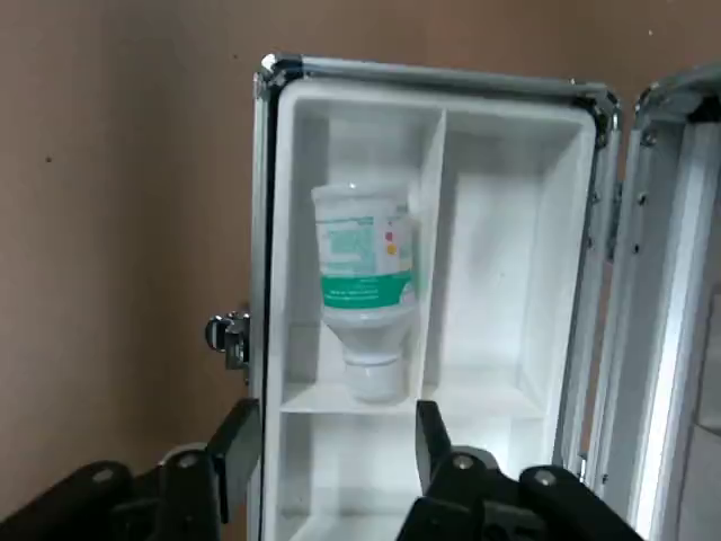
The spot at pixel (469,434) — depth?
23.9 centimetres
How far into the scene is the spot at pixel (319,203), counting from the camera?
18.7 centimetres
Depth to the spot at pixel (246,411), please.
13.4 centimetres
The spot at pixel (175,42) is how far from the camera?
28.0 centimetres
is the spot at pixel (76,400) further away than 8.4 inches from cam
Yes
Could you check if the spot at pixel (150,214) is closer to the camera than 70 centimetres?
Yes
